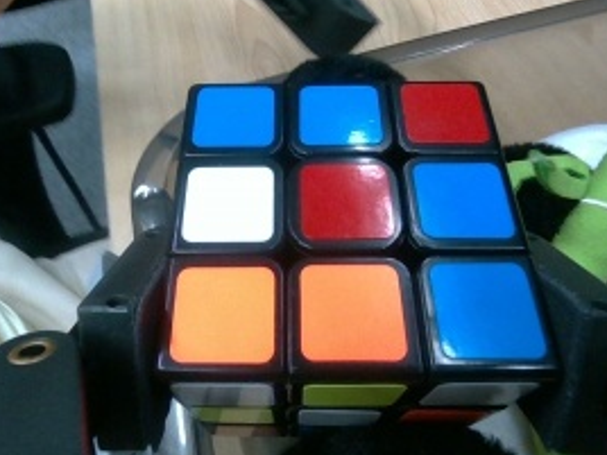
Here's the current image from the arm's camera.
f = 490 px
Depth to pixel column 125, row 159, please. [m] Format: JSON
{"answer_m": 0.318}
Check whether the camera can see a scrambled colour cube. Format: JSON
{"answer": true}
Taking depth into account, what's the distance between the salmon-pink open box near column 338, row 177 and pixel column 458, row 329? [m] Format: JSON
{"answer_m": null}
